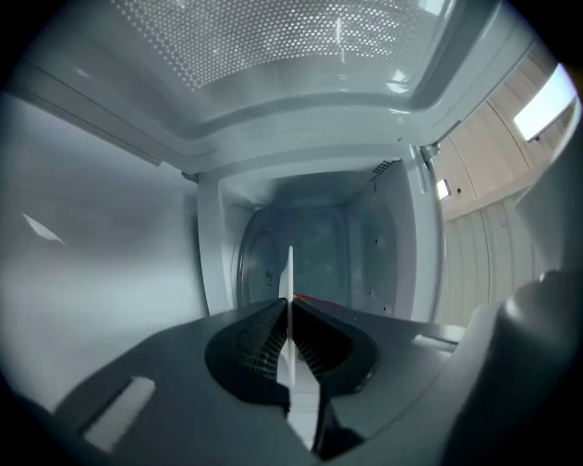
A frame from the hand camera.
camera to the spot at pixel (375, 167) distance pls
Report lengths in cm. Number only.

11.2

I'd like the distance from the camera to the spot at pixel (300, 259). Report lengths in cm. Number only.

33.8

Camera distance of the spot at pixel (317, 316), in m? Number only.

0.073

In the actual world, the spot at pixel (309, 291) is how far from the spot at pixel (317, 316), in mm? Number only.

286

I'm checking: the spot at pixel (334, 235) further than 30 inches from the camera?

no

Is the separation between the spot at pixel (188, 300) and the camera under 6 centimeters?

no

